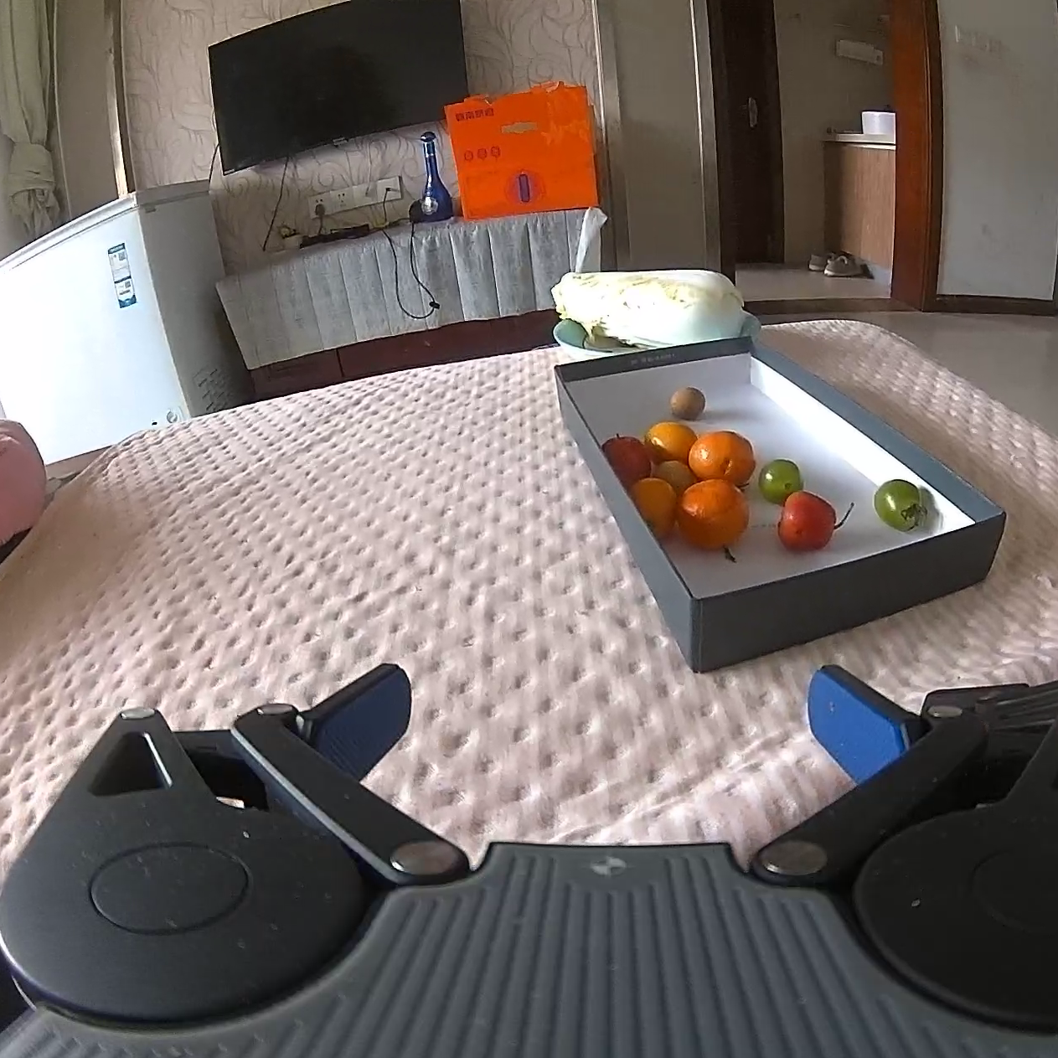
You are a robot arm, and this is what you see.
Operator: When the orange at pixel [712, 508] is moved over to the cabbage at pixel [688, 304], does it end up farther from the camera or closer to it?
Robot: farther
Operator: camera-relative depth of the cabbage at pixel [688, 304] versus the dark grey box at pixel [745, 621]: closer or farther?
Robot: farther
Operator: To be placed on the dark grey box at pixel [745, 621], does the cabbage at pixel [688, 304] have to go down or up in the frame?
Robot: down
